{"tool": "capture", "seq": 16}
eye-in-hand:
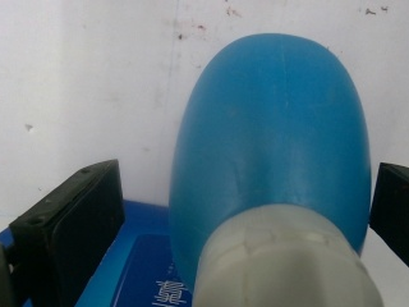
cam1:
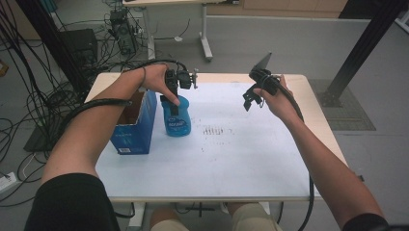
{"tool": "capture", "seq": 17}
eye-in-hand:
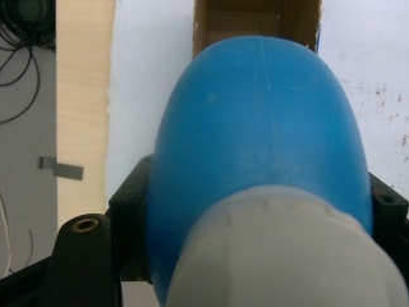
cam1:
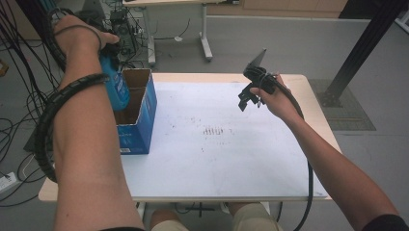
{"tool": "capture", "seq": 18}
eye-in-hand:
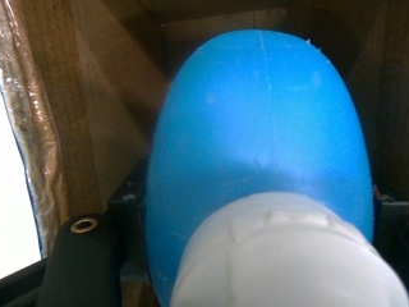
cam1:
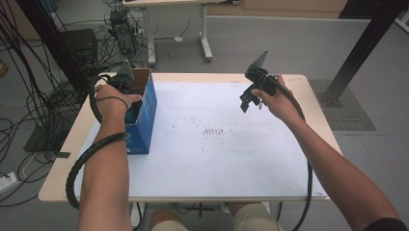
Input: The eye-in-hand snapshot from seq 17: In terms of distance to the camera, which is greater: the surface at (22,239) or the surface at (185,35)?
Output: The surface at (22,239).
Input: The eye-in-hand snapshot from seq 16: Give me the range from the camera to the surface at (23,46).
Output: 21.6 cm.
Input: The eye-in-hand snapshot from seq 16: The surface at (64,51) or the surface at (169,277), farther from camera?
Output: The surface at (64,51).
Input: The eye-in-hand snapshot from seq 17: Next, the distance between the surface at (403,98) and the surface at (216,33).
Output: 27.1 cm.
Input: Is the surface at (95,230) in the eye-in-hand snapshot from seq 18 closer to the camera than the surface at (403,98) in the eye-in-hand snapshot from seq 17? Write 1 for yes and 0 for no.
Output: 1
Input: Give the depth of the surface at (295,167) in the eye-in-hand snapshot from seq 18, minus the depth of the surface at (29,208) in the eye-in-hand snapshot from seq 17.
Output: -103.3 cm.
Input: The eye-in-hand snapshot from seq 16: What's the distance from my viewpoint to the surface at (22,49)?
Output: 21.7 cm.
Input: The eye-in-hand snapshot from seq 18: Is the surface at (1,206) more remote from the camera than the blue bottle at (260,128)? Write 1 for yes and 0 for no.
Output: 1
